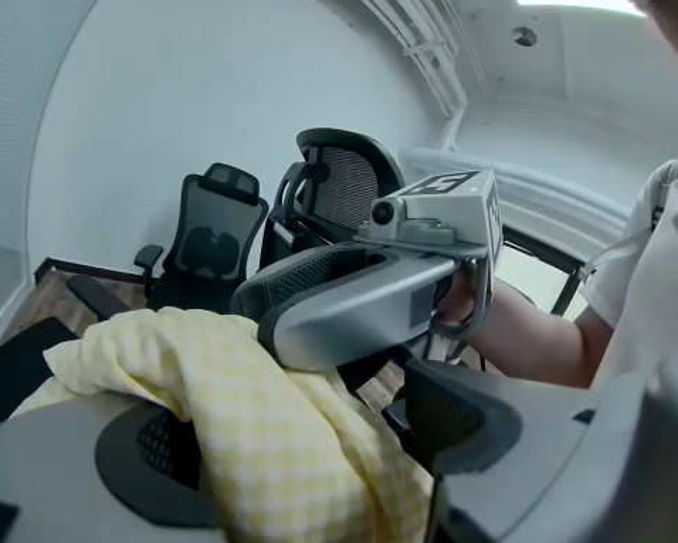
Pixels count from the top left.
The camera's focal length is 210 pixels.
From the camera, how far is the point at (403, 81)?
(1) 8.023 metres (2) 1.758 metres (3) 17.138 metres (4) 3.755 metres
(2)
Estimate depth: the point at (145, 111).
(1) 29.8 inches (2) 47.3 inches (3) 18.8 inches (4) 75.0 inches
(1)
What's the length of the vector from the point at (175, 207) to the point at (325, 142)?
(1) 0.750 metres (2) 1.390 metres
(2)
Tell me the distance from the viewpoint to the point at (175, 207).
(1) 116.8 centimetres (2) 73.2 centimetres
(1)
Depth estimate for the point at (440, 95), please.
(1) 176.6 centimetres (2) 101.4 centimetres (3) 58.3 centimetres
(1)
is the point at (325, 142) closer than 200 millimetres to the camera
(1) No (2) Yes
(1)
